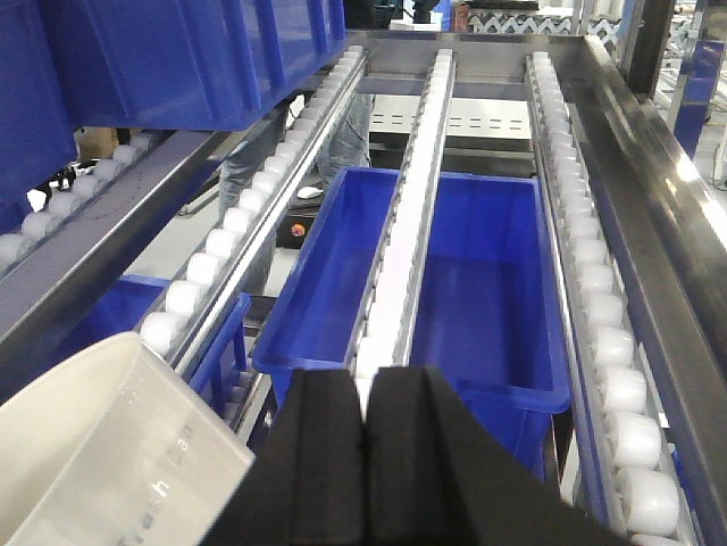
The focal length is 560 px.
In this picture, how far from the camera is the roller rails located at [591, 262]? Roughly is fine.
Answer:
17 in
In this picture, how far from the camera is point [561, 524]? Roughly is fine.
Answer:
3 in
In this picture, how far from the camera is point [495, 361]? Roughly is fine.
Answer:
30 in
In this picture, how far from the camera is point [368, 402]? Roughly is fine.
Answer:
4 in
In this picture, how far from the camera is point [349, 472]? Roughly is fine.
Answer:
3 in
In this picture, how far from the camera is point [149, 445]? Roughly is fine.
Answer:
8 in
